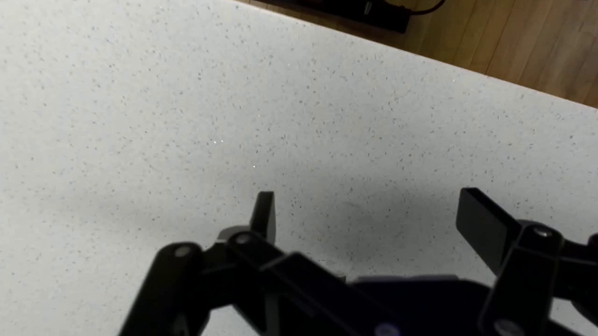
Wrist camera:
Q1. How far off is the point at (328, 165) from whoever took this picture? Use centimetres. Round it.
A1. The point at (328, 165) appears at a camera distance of 35 cm.

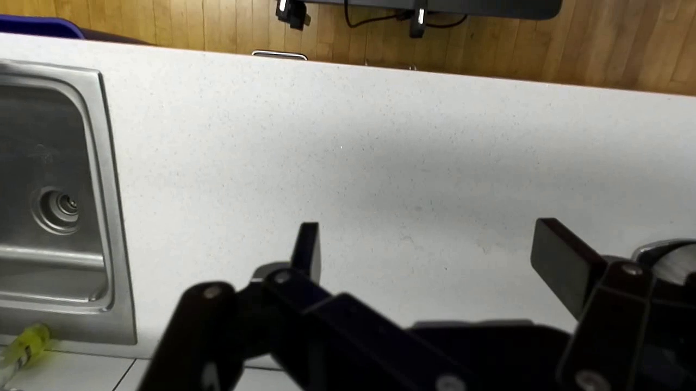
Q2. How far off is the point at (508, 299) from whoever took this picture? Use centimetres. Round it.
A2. The point at (508, 299) appears at a camera distance of 77 cm.

